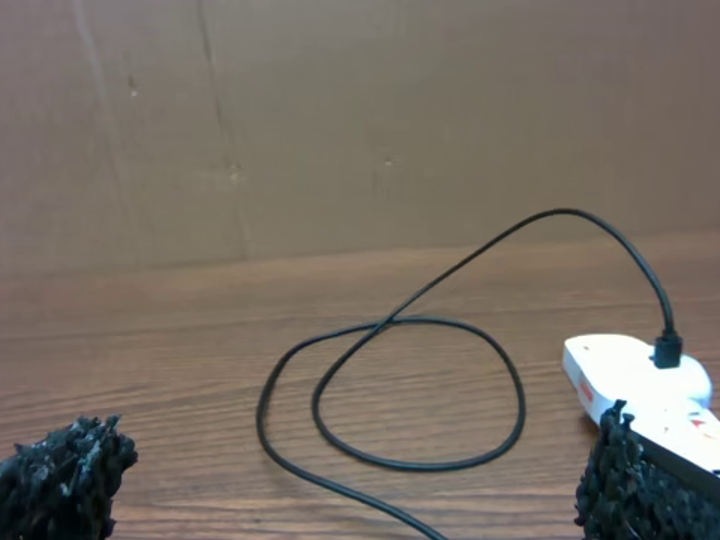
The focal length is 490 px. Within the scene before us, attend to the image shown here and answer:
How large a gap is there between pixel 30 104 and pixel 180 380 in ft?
1.339

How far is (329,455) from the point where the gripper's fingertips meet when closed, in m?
0.255

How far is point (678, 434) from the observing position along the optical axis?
0.287 meters

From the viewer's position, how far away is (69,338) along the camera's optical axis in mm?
505

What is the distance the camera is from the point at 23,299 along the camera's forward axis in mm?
598

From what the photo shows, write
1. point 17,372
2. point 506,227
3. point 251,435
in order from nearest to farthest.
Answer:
point 251,435 → point 17,372 → point 506,227

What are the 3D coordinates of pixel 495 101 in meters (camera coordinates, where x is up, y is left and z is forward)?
(0.193, -0.155, 0.555)

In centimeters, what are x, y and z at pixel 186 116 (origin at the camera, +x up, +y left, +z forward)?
(18.3, 20.6, 57.4)

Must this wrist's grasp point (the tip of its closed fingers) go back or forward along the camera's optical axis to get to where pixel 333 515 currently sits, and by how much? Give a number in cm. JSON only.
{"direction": "forward", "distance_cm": 19.5}

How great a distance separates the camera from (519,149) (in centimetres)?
57.6

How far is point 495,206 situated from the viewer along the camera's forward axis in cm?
60.6

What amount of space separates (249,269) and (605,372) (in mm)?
434

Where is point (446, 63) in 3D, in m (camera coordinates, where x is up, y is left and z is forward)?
(0.230, -0.096, 0.540)

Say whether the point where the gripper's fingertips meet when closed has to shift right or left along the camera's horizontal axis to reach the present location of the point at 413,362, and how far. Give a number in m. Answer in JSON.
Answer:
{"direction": "right", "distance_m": 0.046}

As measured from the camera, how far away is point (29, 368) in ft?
1.507

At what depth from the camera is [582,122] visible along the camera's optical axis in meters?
0.562

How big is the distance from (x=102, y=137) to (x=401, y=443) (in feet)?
1.672

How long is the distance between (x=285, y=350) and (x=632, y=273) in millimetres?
374

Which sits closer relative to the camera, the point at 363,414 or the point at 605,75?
the point at 363,414

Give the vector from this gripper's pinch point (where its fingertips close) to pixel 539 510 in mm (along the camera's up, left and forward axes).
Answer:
(-105, -104, 185)

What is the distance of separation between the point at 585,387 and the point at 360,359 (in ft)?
0.600

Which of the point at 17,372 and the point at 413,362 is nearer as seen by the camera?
the point at 413,362

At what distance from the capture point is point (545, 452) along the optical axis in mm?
318

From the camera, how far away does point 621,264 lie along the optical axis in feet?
1.774

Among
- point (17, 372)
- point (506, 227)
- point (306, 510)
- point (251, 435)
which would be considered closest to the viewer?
point (306, 510)

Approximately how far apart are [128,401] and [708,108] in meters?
0.675

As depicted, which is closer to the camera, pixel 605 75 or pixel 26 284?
pixel 605 75
